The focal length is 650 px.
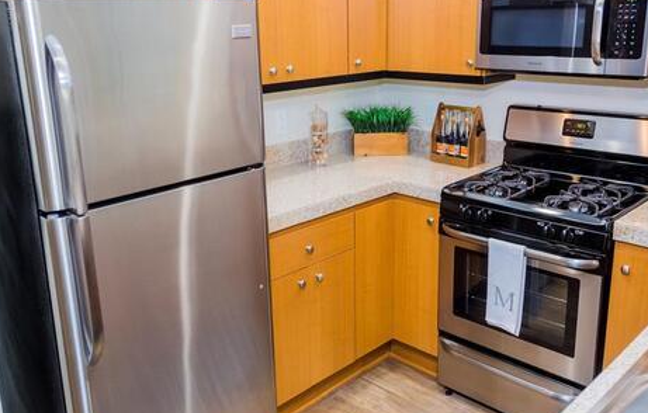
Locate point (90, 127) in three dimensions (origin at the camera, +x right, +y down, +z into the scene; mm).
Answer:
(-557, -190, 1561)

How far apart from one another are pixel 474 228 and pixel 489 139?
713mm

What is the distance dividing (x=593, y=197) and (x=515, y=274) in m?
0.42

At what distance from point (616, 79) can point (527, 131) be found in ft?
1.55

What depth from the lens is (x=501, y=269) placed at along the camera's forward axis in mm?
2419

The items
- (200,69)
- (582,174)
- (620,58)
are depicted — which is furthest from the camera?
(582,174)

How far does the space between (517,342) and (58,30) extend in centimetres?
193

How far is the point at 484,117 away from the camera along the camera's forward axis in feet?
10.0

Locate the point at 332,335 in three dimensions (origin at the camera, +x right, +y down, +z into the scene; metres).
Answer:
(0.04, 0.54, 2.73)

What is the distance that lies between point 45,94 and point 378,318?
6.12ft

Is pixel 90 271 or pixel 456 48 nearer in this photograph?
pixel 90 271

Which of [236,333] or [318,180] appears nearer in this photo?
[236,333]

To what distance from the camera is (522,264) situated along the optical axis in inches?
92.9

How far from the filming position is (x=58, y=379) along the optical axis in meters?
1.69

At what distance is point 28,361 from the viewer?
5.88ft

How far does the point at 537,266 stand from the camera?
2346 millimetres

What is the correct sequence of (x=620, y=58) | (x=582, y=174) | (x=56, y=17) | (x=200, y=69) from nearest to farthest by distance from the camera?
(x=56, y=17), (x=200, y=69), (x=620, y=58), (x=582, y=174)

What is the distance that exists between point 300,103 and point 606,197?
1.43 metres

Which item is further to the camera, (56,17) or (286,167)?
(286,167)

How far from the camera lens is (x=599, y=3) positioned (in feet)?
7.21

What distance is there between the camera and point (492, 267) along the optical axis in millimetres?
2448

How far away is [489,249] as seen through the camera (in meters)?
2.45

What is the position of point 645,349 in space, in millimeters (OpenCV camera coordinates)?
(661, 293, 1308)
